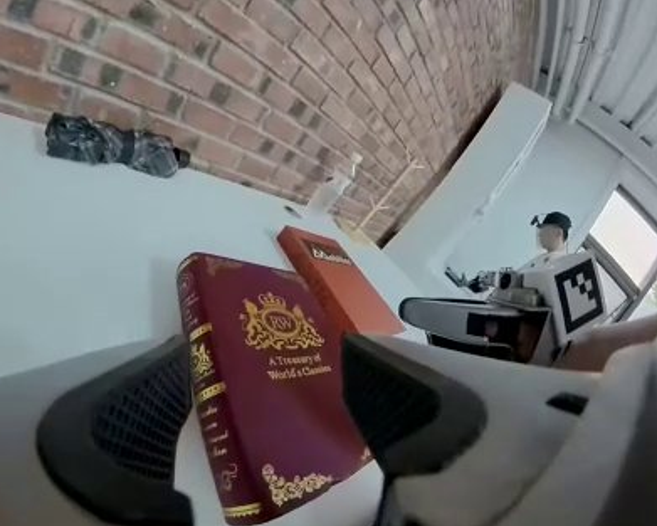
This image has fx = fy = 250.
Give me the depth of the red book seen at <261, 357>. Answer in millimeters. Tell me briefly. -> I'd estimate 198 millimetres.
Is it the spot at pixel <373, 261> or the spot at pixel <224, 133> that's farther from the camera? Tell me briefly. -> The spot at pixel <373, 261> is deeper.
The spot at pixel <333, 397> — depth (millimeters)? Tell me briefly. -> Somewhere near 221 millimetres.
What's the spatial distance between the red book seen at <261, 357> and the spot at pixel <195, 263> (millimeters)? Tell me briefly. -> About 106 millimetres, straight-line.
